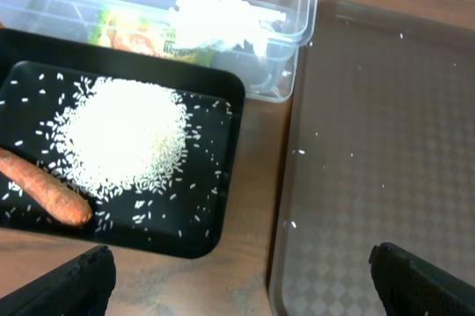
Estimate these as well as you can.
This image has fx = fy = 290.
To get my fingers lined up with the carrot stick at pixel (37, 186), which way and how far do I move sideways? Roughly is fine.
left 184 mm
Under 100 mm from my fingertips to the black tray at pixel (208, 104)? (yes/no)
no
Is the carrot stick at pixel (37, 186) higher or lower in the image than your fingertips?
higher
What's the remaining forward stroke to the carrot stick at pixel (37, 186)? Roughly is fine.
roughly 147 mm
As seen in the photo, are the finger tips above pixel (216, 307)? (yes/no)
yes
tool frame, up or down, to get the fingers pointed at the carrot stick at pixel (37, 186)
down
